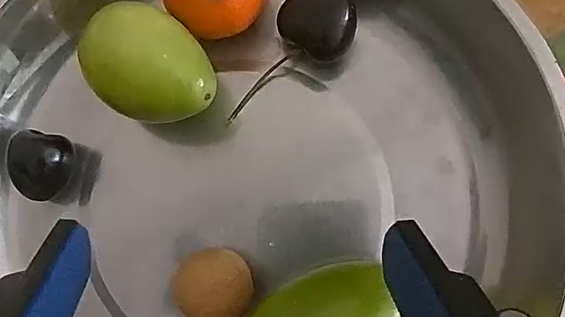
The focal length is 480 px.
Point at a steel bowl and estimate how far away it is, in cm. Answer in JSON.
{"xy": [448, 124], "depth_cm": 15.5}
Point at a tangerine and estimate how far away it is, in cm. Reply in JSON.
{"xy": [216, 1], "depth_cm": 15.5}
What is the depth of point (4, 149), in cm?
17.7
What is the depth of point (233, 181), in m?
0.166
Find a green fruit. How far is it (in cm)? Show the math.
Pixel: (142, 61)
Edges: (107, 104), (184, 27)
Size in the image = sqrt((184 - 107)^2 + (104 - 27)^2) = 109 px
Real size ≈ 3.6 cm
Depth = focal length * real size / size in the image = 480 * 3.6 / 109 = 15.9 cm
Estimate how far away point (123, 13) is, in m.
0.152
